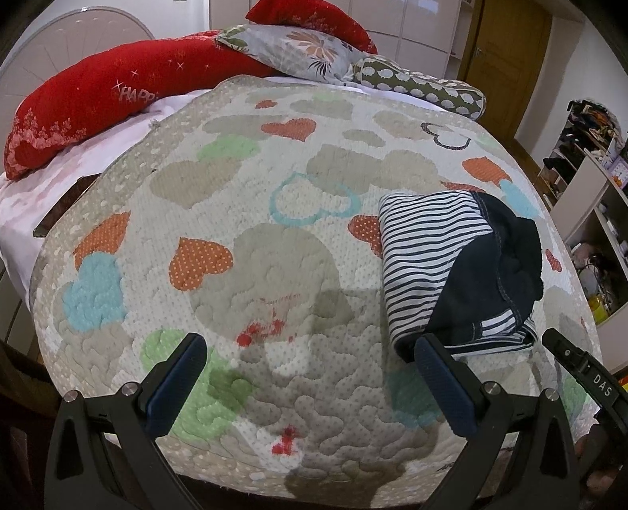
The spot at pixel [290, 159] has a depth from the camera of 30.8 centimeters.
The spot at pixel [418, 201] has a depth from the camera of 20.4 centimeters.
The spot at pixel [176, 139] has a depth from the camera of 34.4 centimeters.
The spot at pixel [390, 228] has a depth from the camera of 20.1 centimeters.
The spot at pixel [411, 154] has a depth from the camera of 34.9 centimeters.
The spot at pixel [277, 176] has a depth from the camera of 28.3 centimeters.
